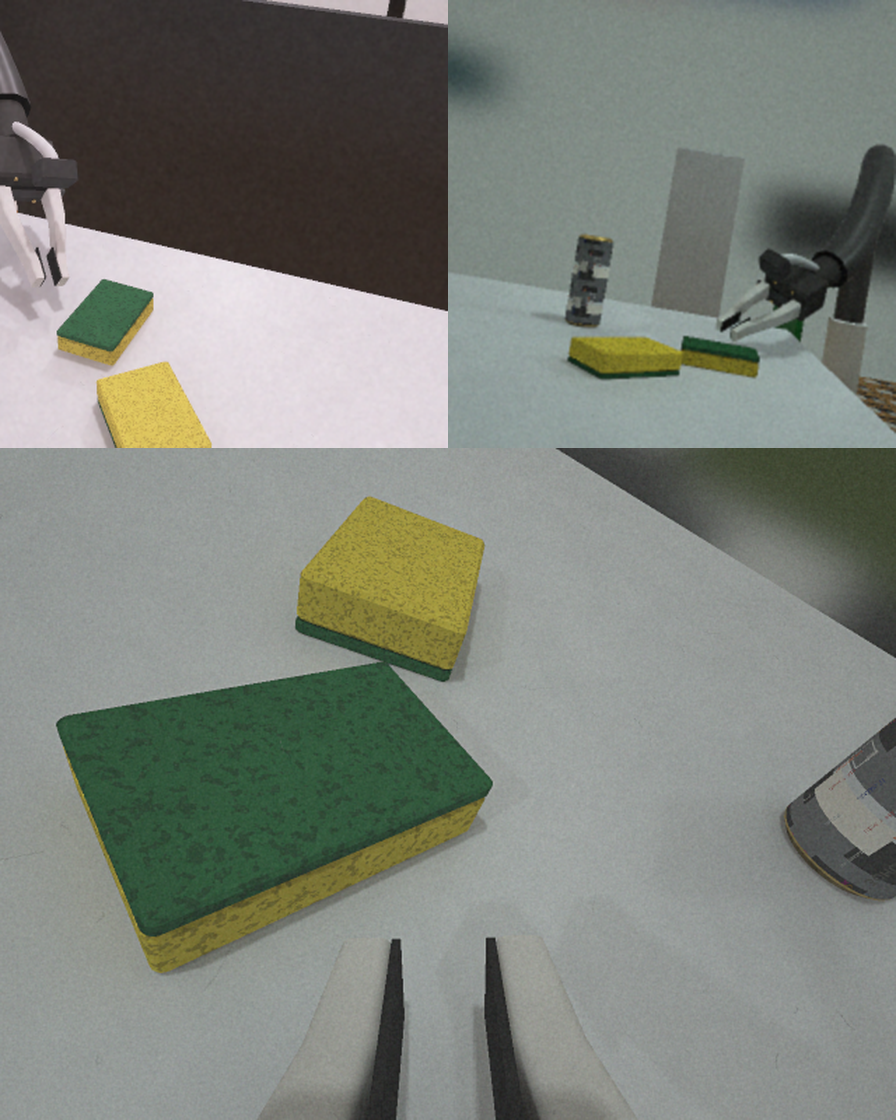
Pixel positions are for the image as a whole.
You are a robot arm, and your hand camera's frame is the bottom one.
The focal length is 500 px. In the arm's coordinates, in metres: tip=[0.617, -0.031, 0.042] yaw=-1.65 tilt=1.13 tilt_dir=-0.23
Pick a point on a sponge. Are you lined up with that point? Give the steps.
Sponge: at (263, 798)
Spot straight below the gripper: (401, 1034)
Offset right in the picture ≈ -0.042 m
Offset up in the picture ≈ 0.044 m
Picture right, in the arm's axes = (cos(yaw), sin(yaw)) = (cos(-1.65), sin(-1.65)) = (-0.079, -0.997)
Picture up, in the arm's axes = (-sin(yaw), cos(yaw)) = (0.997, -0.079)
Move = offset right × picture right + offset up × picture up = -0.042 × (-0.079, -0.997) + 0.044 × (0.997, -0.079) = (0.047, 0.038) m
New position = tip + move = (0.617, -0.031) + (0.047, 0.038) = (0.664, 0.007) m
Distance to move = √(0.047² + 0.038²) = 0.060 m
Lined up (within 0.02 m)? 0.060 ≥ 0.02, so no
